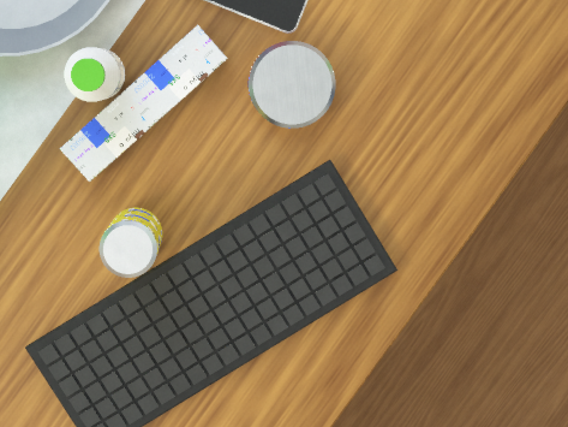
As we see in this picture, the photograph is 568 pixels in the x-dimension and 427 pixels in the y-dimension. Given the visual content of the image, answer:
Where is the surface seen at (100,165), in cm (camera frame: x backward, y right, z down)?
(-148.2, -17.8, -4.7)

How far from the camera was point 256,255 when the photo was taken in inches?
59.67

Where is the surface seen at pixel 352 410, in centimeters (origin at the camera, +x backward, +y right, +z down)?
(-229.5, 10.3, 29.7)

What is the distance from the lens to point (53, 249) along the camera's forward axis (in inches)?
60.00

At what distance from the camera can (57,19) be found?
149.3 cm

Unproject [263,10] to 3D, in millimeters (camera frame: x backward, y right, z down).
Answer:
(-1501, -20, -199)

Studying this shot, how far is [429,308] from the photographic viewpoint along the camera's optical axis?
228.4 centimetres

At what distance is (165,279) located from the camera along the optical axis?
151.4cm

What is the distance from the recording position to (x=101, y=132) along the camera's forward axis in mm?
1479

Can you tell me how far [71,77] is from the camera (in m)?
1.372

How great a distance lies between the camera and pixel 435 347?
229.0 cm

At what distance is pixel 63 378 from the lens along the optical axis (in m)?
1.523
